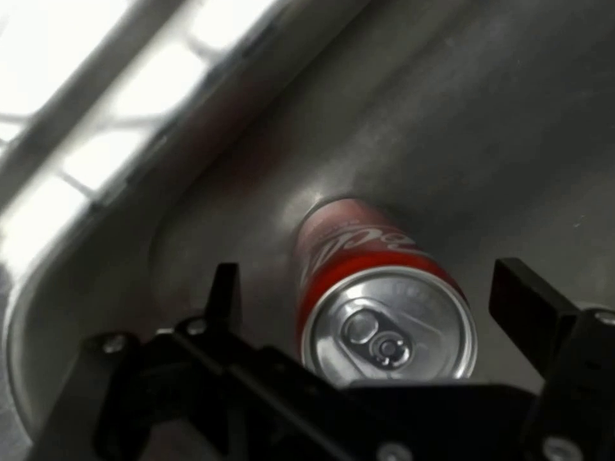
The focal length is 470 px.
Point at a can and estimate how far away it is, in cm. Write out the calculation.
Position in the image: (385, 327)
Opposite edges: (298, 295), (457, 284)
Span in pixels = sqrt((457 - 298)^2 + (295 - 284)^2) = 159 px
True span ≈ 5.0 cm
Depth = focal length * true span / span in pixels = 470 * 5.0 / 159 = 14.8 cm
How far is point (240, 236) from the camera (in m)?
0.245
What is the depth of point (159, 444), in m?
0.178
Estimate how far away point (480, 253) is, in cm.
24.8
